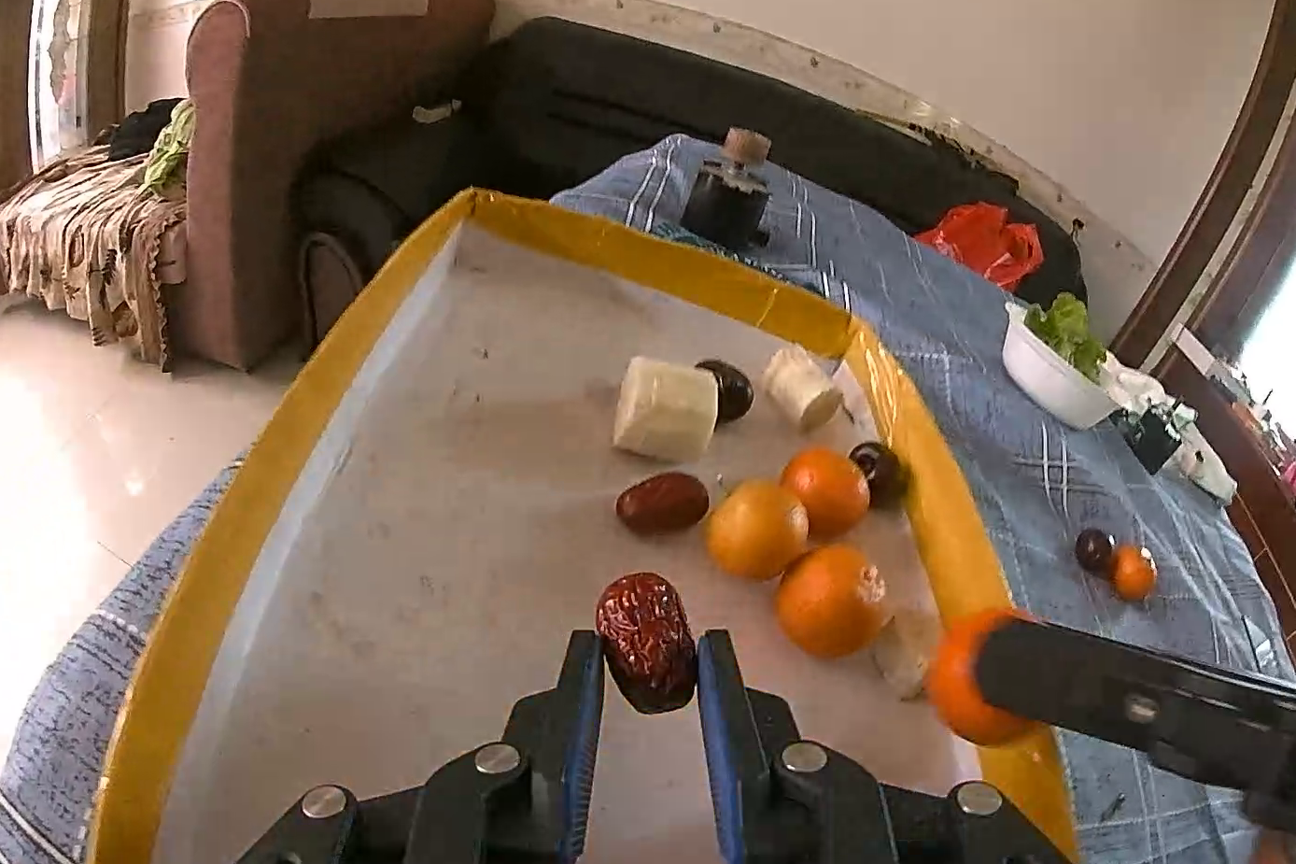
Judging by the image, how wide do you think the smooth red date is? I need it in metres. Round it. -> 0.02
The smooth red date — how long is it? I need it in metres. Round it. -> 0.03
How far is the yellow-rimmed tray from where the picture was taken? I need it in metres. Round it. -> 0.10
